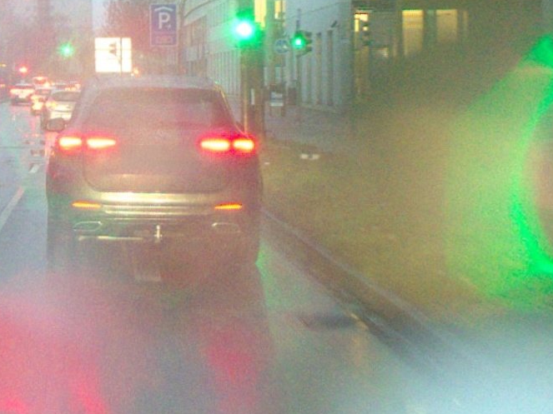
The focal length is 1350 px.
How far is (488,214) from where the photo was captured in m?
13.0

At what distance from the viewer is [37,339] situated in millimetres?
10521

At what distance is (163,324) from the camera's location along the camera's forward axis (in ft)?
34.9

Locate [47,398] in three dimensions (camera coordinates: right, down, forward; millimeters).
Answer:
(-1779, 1416, 10479)

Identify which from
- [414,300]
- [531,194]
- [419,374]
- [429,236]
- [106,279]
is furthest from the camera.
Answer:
[531,194]

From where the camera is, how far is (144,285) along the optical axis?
1071cm

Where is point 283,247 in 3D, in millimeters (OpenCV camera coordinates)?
(49, 306, 10800)

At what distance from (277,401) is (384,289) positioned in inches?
59.8

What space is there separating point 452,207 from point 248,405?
11.9ft

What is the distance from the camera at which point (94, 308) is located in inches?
414

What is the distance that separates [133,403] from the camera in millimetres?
10617

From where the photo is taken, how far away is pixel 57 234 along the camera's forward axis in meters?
10.6

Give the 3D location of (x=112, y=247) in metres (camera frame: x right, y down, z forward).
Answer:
(-1.30, 0.31, 10.63)

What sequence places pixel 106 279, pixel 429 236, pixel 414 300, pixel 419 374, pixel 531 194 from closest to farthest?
pixel 419 374
pixel 414 300
pixel 106 279
pixel 429 236
pixel 531 194

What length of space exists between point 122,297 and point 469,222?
3310mm

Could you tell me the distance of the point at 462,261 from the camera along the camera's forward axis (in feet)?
33.2

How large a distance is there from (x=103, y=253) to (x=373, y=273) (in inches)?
83.3

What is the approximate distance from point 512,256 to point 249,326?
7.01ft

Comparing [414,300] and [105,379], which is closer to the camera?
[414,300]

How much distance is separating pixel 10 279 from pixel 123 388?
1.19 m

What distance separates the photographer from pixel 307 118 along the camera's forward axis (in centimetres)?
1084

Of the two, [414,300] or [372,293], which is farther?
[372,293]

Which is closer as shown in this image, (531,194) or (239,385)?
(239,385)
